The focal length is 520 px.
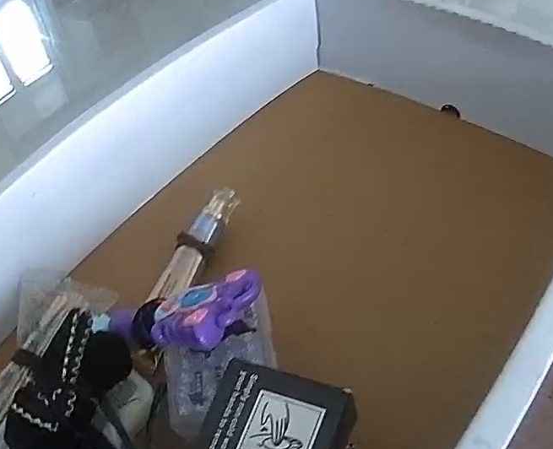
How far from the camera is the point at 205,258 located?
0.36 metres

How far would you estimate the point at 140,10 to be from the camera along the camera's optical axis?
2.29m

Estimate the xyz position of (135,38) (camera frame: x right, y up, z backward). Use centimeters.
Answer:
(-59.5, 81.4, -208.0)

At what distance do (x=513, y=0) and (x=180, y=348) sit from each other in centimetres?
218.4

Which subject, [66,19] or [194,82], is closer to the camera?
[194,82]

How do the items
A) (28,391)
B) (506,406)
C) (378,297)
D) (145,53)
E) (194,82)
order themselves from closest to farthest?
(506,406)
(28,391)
(378,297)
(194,82)
(145,53)

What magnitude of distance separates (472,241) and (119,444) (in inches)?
10.44

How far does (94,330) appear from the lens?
28.6 cm

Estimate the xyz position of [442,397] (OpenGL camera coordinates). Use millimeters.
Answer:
(96, -97, -276)

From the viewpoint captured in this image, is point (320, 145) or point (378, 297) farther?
point (320, 145)

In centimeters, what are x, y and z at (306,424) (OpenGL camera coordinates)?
(1.3, -8.6, -21.3)

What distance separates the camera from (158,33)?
2.07 m

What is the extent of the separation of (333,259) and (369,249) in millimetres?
26

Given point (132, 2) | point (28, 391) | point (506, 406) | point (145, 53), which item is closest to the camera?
point (506, 406)

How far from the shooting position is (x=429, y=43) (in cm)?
41.1

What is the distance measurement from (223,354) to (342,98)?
29.2 cm

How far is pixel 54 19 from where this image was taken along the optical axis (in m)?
2.46

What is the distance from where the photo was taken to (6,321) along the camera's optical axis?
0.35 metres

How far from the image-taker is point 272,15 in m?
0.43

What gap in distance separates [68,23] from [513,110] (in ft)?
8.31

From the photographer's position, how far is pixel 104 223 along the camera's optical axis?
15.42 inches

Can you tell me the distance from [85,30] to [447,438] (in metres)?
2.47

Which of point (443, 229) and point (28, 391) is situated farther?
point (443, 229)
